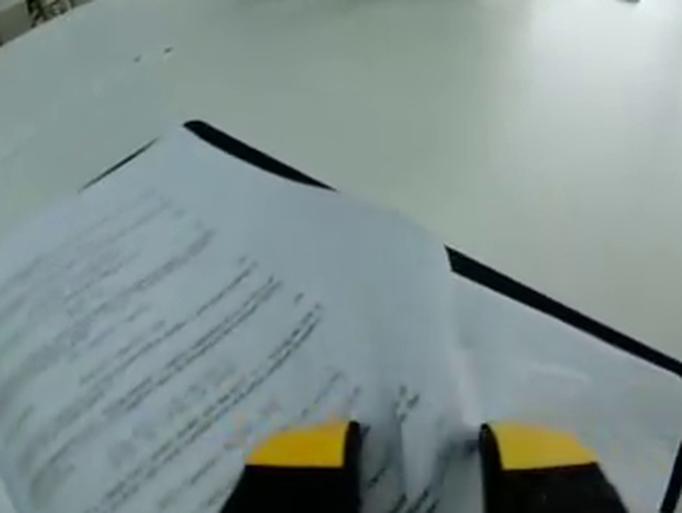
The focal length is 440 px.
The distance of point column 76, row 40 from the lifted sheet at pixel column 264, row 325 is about 23.4in.
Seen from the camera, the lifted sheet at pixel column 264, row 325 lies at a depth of 6.2in.
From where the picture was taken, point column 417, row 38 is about 14.2in away.
